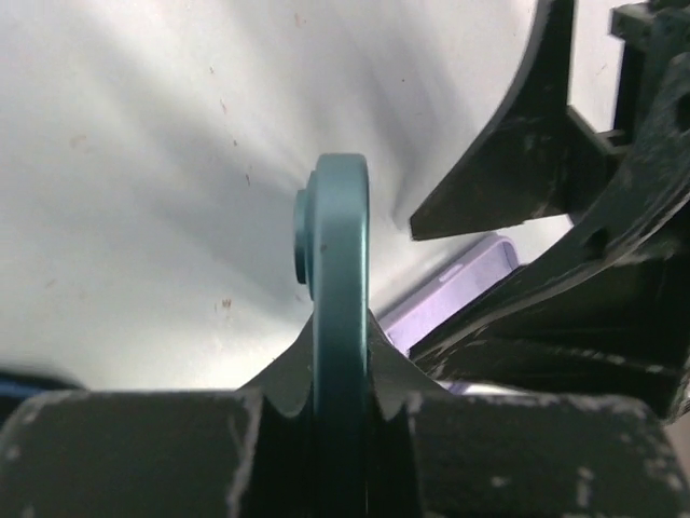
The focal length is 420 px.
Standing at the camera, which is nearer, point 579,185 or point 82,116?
point 82,116

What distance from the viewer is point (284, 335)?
0.670 feet

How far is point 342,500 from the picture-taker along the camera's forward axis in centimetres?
7.2

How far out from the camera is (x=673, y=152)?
0.286ft

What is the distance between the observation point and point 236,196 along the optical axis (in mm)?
183

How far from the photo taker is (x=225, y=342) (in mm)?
190

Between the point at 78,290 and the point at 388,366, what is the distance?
12.7cm

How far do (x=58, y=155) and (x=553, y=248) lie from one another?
164 mm

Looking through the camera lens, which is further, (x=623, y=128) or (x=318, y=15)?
(x=318, y=15)

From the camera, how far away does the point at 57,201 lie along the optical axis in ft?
0.49

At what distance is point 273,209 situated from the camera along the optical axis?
19.2cm

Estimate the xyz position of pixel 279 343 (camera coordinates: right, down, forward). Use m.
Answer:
(-0.032, 0.040, 0.204)

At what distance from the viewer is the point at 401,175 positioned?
22.7 cm

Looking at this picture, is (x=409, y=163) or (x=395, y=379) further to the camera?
(x=409, y=163)

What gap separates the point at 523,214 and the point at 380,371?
0.493ft

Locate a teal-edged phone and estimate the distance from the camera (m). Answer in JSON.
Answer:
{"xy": [342, 248], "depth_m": 0.070}

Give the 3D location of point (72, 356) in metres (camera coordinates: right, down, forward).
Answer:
(-0.103, 0.036, 0.159)

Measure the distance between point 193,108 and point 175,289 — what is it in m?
0.07
